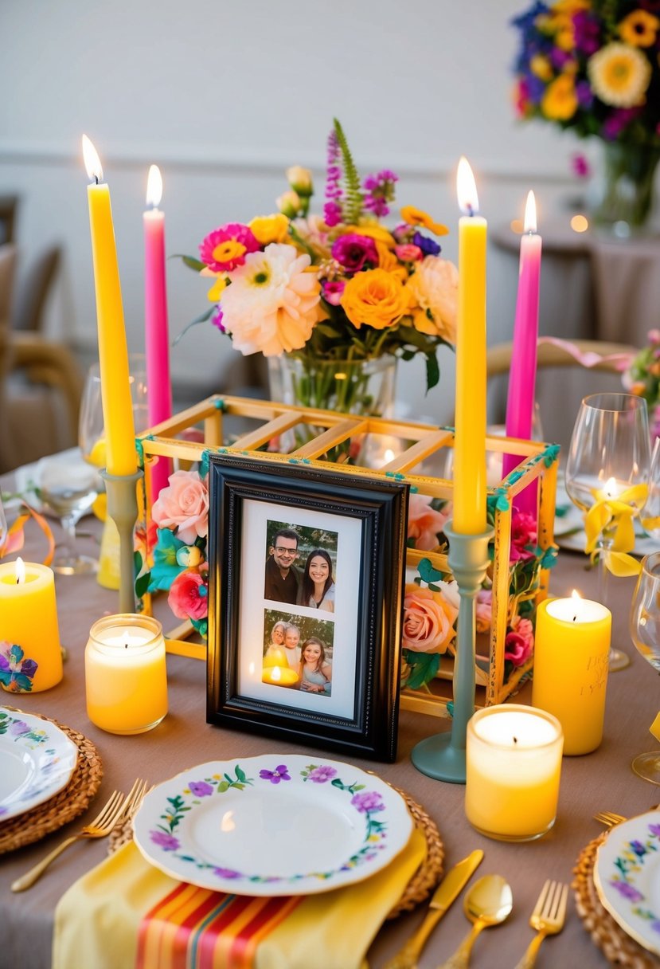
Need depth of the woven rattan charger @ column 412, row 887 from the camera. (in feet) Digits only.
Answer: 4.2
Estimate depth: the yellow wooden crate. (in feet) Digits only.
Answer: 5.0
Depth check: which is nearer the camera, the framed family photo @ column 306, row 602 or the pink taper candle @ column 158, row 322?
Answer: framed family photo
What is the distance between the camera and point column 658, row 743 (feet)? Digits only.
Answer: 5.0
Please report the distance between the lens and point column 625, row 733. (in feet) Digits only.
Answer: 5.1
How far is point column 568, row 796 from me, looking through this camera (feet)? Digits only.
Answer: 4.7
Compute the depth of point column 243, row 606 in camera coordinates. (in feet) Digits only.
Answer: 5.0
